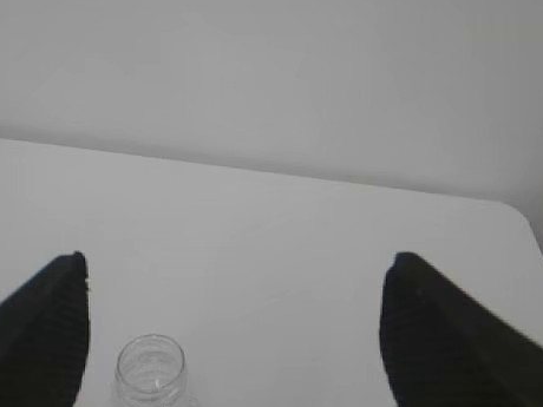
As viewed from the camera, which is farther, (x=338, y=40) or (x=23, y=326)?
(x=338, y=40)

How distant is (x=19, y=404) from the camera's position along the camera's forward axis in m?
0.08

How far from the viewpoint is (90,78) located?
0.57m

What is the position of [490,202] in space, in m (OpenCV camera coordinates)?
(0.226, -0.002, 0.620)

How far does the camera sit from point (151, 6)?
1.666ft

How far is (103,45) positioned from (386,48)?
0.875 ft

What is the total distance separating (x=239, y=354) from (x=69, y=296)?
35.5 cm

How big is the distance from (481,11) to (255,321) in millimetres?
319

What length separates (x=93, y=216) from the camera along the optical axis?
539mm

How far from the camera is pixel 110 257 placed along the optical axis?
50.3cm

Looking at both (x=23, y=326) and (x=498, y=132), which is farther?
(x=498, y=132)

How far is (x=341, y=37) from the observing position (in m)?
0.52

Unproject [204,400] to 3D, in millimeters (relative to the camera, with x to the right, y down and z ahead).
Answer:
(-47, 136, 416)

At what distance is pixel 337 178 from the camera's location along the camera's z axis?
0.64 meters

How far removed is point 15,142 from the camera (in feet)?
2.00

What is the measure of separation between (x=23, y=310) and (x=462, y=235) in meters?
0.53

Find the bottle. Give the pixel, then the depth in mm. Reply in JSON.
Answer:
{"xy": [151, 393], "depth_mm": 240}

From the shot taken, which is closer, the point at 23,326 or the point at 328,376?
the point at 23,326
